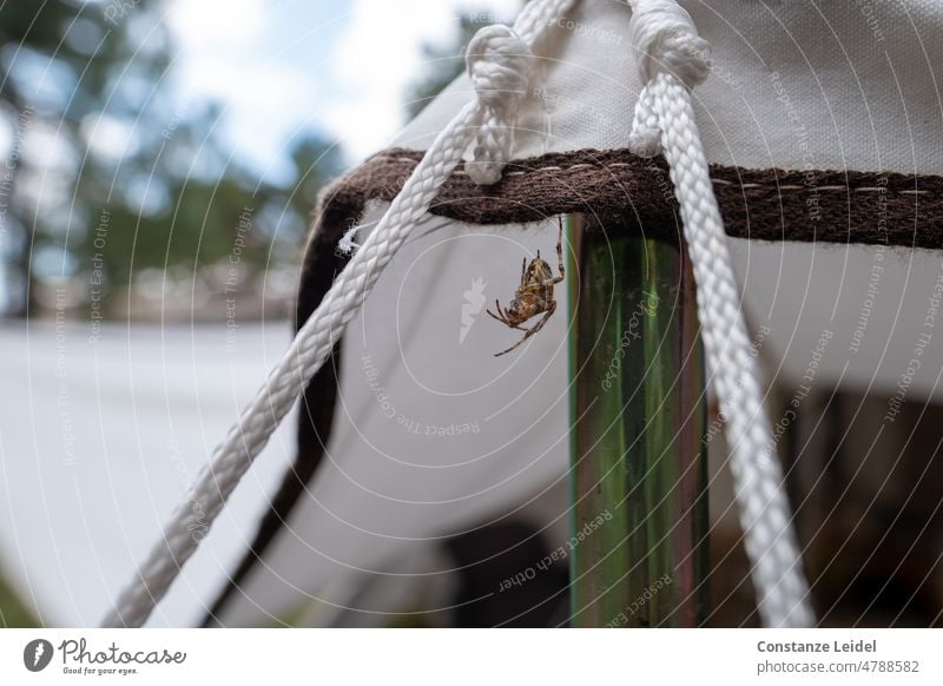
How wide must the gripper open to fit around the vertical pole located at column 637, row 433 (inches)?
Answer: about 1.0 inches
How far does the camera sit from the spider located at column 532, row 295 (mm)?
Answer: about 202 millimetres
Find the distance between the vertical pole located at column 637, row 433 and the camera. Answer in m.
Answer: about 0.195 metres
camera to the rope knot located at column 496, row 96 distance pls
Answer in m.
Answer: about 0.195 metres
